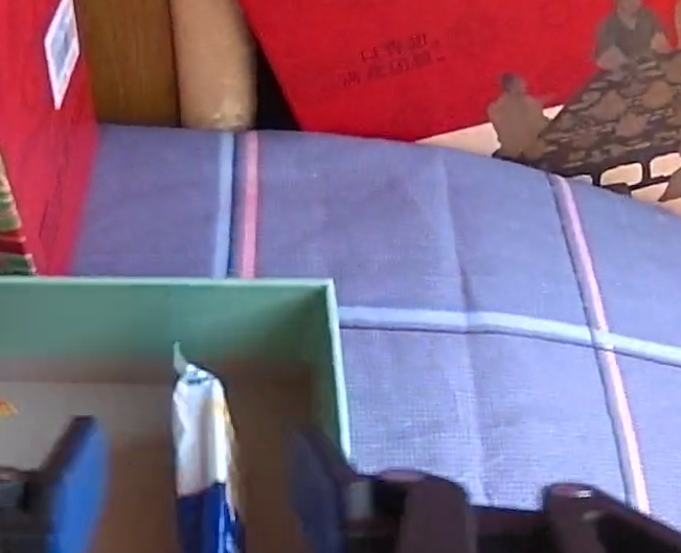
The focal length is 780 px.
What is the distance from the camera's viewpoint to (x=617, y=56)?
32.4 centimetres

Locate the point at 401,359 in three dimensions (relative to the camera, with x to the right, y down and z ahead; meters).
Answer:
(0.022, 0.030, 0.282)

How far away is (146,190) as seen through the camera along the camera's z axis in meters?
0.315

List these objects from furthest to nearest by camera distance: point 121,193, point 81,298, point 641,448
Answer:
point 121,193
point 641,448
point 81,298

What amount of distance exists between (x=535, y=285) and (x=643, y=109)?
0.112 metres

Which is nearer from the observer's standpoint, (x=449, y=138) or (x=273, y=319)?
(x=273, y=319)

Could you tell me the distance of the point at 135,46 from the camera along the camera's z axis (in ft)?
1.053

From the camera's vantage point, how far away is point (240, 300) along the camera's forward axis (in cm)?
22.6

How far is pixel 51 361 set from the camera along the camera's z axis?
0.788 feet

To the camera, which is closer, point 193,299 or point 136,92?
point 193,299

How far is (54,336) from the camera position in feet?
0.757

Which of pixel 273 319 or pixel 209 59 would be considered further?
pixel 209 59

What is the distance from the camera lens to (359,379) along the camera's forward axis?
0.900 feet

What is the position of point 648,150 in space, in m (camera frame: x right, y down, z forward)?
(0.159, -0.062, 0.373)

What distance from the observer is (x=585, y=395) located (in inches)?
11.45

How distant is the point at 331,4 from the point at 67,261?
0.143 meters

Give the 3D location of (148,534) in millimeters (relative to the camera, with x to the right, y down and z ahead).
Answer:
(-57, 81, 227)

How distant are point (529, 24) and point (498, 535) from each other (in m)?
0.259

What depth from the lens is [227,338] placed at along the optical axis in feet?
0.783

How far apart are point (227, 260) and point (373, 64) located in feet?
0.339

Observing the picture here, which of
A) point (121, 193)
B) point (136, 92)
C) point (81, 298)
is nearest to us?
point (81, 298)

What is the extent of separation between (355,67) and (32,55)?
5.60 inches

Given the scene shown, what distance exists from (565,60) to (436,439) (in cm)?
17.4
